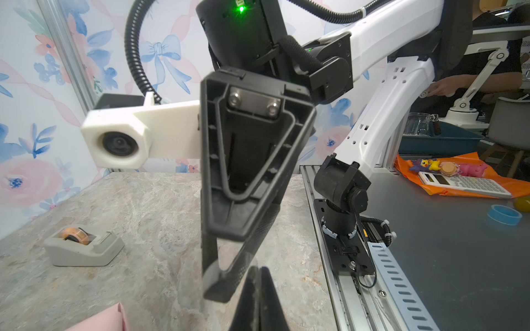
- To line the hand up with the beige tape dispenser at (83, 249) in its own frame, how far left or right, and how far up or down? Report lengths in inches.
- left by 13.0 in; down by 7.6 in
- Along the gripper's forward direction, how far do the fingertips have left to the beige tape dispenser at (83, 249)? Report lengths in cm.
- 19.1 cm
